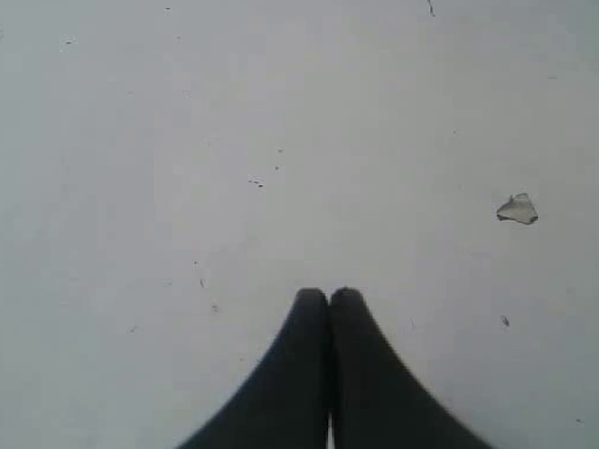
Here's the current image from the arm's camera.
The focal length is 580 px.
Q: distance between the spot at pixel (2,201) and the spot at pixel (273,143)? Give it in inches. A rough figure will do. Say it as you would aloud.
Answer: Six inches
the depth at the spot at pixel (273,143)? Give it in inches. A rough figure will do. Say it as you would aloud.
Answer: Fourteen inches
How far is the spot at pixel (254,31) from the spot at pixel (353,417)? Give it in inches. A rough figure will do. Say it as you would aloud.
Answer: Sixteen inches
